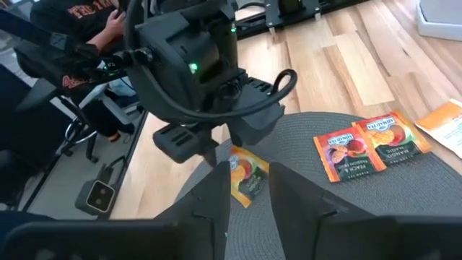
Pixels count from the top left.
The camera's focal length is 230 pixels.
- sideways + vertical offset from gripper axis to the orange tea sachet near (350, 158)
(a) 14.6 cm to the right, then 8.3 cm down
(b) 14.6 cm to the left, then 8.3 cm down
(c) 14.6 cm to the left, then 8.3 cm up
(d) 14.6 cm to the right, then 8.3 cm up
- a
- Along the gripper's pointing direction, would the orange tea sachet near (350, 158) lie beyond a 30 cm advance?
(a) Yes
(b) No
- b
